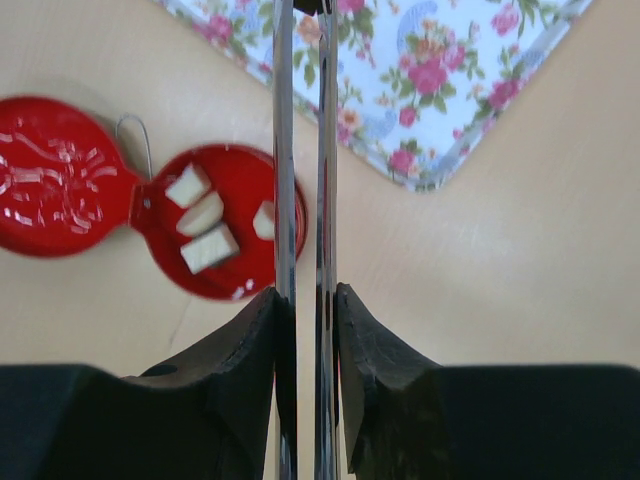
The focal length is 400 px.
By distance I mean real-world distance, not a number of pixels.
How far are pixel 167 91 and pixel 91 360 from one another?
22.5 cm

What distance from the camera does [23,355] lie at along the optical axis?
0.327 m

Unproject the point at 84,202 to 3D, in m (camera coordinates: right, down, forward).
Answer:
(-0.171, -0.029, 0.283)

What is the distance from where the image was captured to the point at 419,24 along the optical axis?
268mm

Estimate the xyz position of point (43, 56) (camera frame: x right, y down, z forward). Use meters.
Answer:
(-0.207, -0.139, 0.291)

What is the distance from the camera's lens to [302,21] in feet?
0.896

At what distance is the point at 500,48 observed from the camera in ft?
0.875

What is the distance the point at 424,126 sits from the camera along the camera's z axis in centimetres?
27.8

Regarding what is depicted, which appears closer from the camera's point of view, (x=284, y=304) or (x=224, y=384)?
(x=224, y=384)

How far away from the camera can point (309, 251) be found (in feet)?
0.981

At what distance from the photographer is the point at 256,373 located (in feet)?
0.318

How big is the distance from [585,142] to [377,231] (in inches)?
6.18

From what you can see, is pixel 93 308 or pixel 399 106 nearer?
pixel 399 106

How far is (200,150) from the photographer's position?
0.861 ft

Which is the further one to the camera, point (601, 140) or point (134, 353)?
point (134, 353)

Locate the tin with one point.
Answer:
(225, 230)

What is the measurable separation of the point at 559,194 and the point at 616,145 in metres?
0.049

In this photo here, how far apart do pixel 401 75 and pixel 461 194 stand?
9.4 centimetres
